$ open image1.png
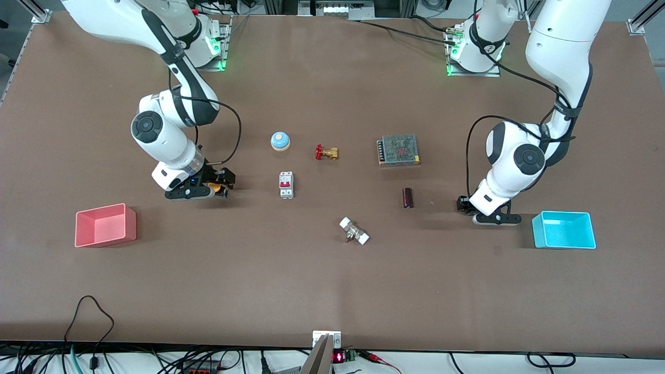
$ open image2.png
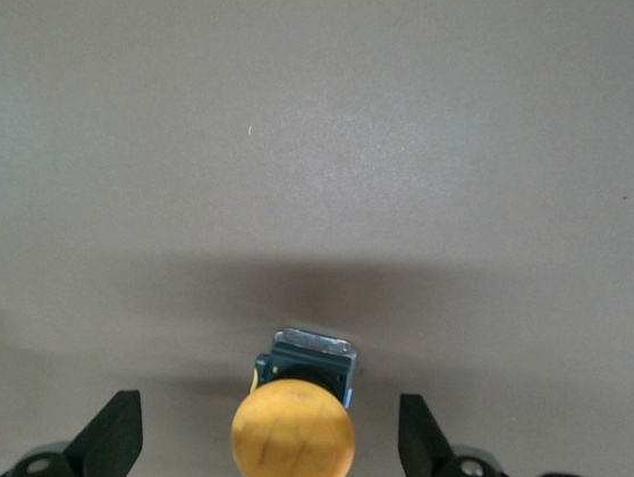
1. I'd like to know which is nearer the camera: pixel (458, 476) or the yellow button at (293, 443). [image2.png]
pixel (458, 476)
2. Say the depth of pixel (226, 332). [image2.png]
about 21.2 centimetres
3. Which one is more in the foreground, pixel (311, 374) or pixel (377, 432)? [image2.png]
pixel (311, 374)
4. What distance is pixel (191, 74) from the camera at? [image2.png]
about 20.6 centimetres
